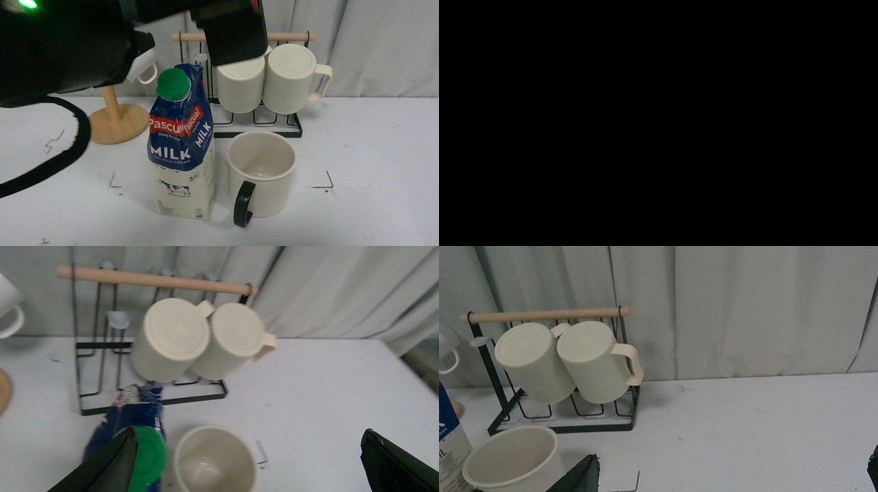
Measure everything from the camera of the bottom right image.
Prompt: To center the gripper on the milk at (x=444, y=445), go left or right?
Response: My answer: left.

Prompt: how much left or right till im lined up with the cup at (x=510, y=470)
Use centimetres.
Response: It comes to 23.1 centimetres to the left.

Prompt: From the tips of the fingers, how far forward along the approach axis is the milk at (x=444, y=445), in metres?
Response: I'd say 0.171 metres.

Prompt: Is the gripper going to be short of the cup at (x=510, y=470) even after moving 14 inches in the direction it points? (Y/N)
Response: N

